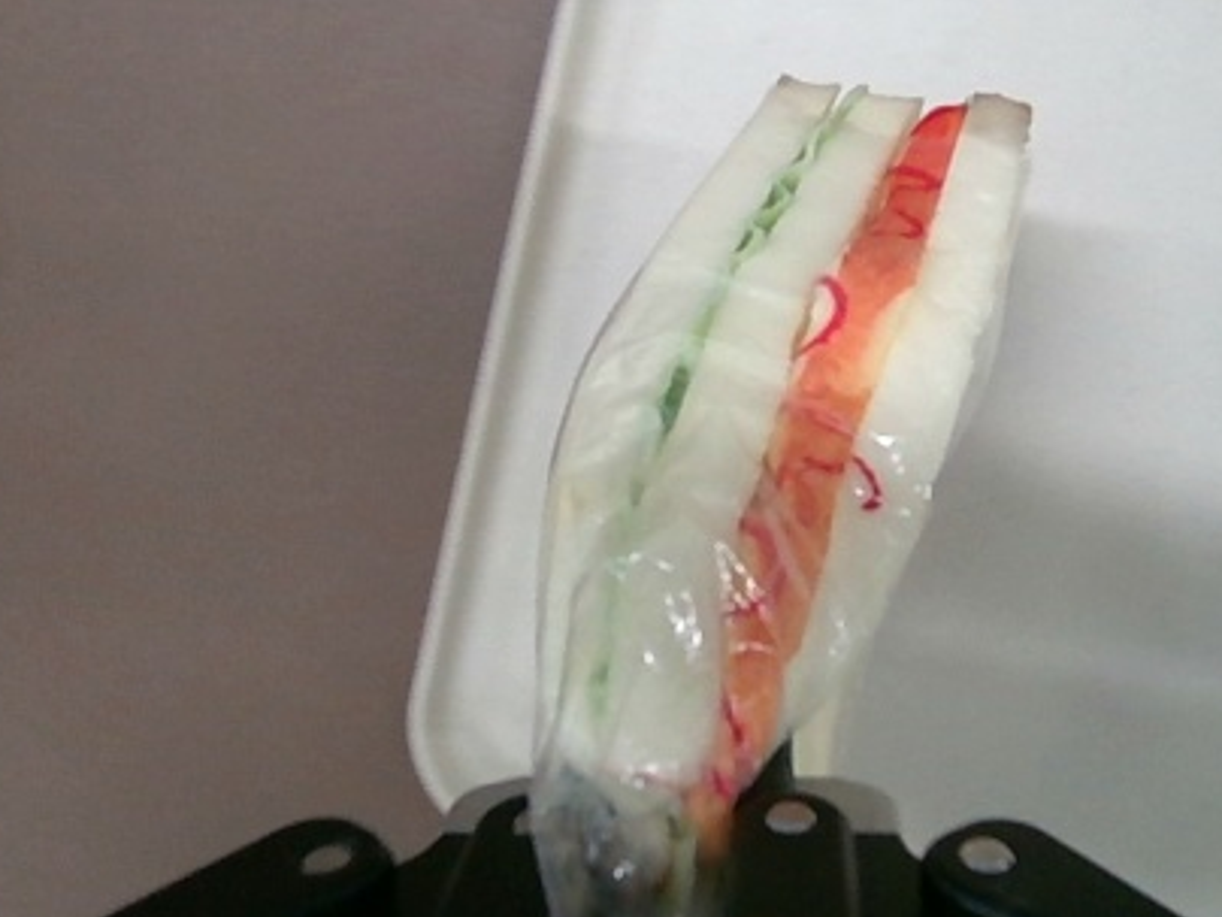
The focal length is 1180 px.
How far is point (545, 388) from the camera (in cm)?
30.0
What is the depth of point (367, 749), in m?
0.319
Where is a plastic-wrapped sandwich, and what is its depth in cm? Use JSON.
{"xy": [772, 382], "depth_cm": 16.8}
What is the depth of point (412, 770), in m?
0.318
